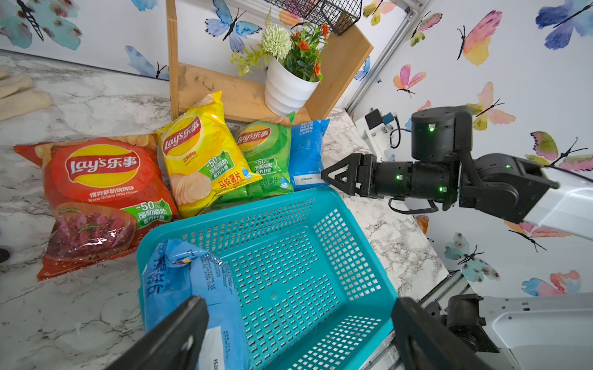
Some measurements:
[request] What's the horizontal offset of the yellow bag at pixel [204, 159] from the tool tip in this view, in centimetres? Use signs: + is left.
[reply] +15.6
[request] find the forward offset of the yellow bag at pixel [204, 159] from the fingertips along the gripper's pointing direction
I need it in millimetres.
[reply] 266
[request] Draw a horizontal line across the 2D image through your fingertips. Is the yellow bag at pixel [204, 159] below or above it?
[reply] above
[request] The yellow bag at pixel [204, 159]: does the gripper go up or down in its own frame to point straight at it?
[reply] down
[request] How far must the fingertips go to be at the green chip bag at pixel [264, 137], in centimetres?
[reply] 37.0
